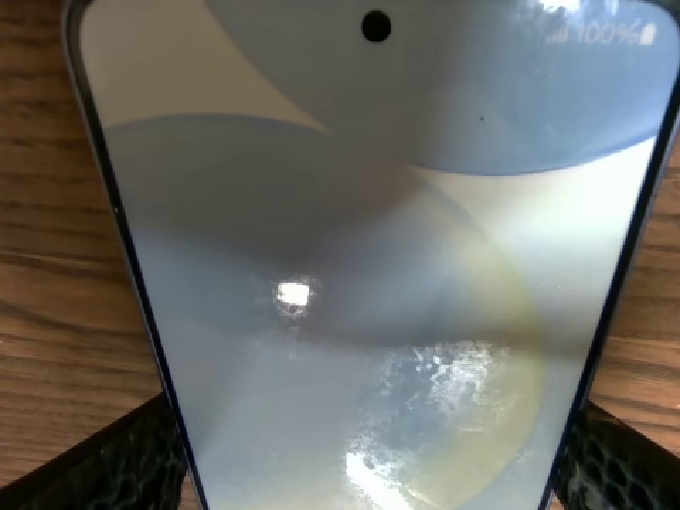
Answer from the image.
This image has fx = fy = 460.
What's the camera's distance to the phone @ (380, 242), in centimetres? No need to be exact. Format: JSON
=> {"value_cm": 7}
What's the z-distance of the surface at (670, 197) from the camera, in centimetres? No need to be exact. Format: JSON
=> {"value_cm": 7}
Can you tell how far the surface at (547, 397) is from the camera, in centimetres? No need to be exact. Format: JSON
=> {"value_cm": 8}
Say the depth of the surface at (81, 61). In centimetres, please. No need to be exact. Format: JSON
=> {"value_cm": 6}
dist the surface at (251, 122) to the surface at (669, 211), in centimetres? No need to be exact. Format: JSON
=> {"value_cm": 7}
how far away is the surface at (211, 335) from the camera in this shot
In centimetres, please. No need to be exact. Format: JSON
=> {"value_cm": 8}
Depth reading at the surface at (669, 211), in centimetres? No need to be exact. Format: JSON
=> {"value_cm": 7}
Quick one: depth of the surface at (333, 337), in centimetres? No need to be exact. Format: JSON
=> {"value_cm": 8}
